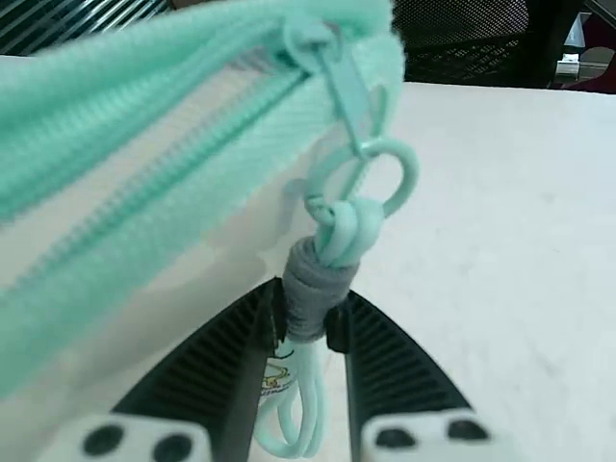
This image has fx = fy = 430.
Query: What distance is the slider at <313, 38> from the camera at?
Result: 4.1 in.
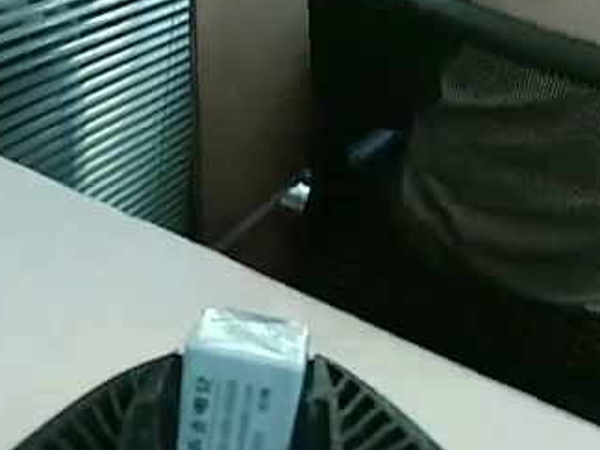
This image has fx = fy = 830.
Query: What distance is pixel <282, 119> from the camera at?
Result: 66.3 in.
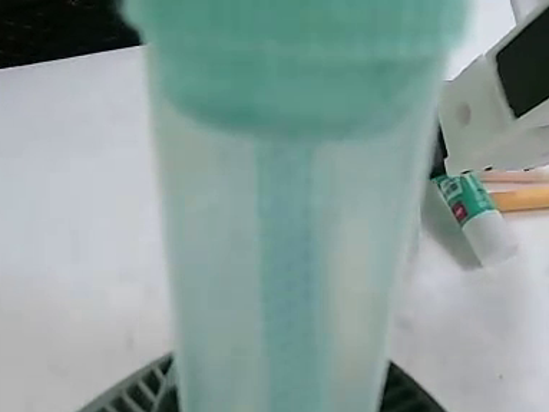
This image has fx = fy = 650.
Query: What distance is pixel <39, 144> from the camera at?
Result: 14.4 in.
